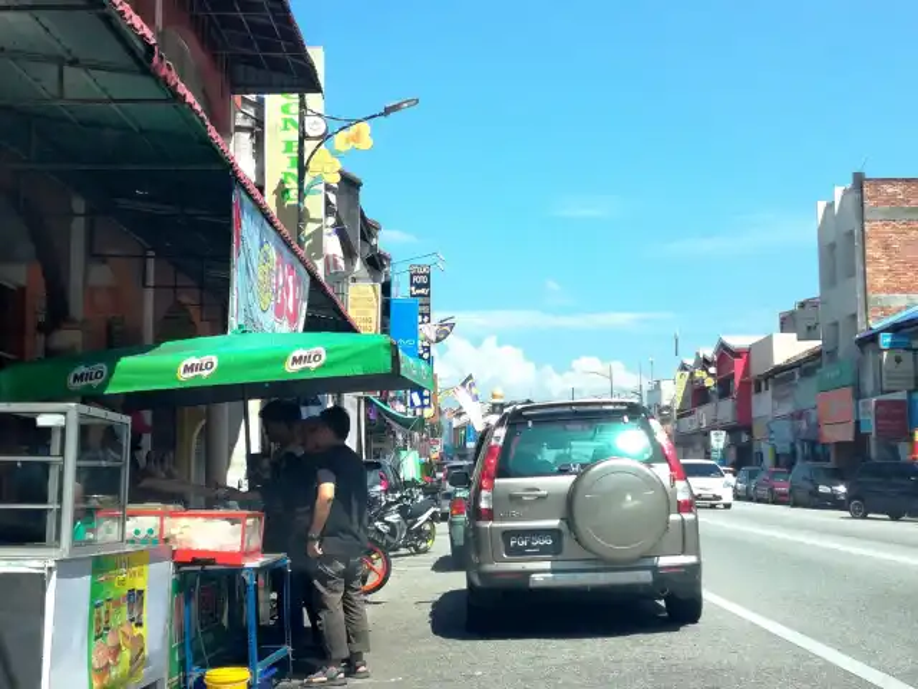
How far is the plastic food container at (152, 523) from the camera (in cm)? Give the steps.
Edge pixels: (126, 510), (184, 510)
Real span ≈ 35.6 cm
Span in pixels = 184 - 126 = 58 px
Focal length ≈ 1130 px
Distance = focal length × real span / span in pixels = 1130 × 35.6 / 58 = 693.6 cm
